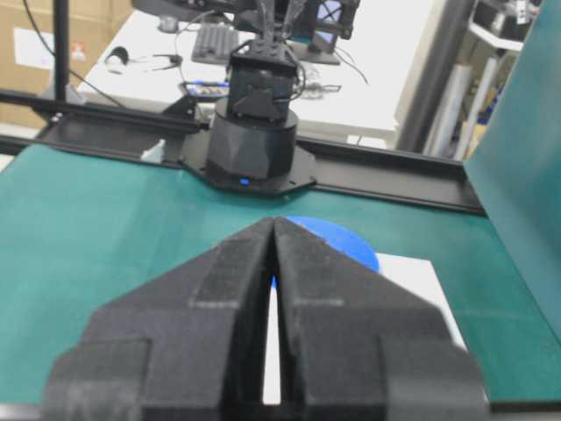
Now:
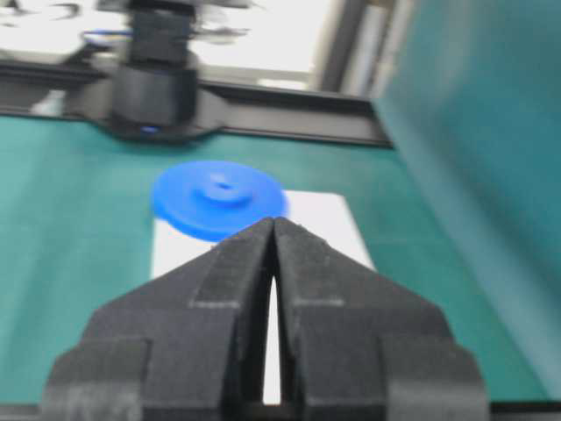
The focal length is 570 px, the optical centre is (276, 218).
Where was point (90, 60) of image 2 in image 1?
[192, 111]
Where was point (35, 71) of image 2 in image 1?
[142, 119]
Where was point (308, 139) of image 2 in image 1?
[398, 201]
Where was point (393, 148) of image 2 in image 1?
[484, 216]
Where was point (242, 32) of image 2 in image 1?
[333, 88]
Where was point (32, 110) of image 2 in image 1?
[142, 157]
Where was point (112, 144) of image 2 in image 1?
[209, 193]
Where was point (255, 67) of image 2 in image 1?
[344, 124]
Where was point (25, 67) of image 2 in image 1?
[134, 115]
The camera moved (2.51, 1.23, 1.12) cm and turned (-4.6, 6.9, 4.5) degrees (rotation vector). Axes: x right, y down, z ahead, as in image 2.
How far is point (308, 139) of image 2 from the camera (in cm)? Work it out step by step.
Same point in image 1: (398, 201)
Lens distortion: small
With the camera's turn undone = (398, 201) rotated by (4.6, -6.9, -4.5) degrees = (325, 149)
Parallax in x = 325 − 308 = 17 px
Pixels from centre = 325 − 276 = 49 px
Depth = (focal length × move right − pixels from centre × move ahead) / parallax = (570 × 2.51 − 49 × 1.12) / 17 = (1430.7 − 54.88) / 17 = 1375.82 / 17 = 80.9 cm
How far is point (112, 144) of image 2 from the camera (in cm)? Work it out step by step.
Same point in image 1: (209, 193)
Lens distortion: small
With the camera's turn undone = (209, 193) rotated by (4.6, -6.9, -4.5) degrees = (134, 154)
Parallax in x = 134 − 112 = 22 px
Pixels from centre = 134 − 276 = -142 px
Depth = (focal length × move right − pixels from centre × move ahead) / parallax = (570 × 2.51 − (-142) × 1.12) / 22 = (1430.7 − (-159.04)) / 22 = 1589.74 / 22 = 72.3 cm
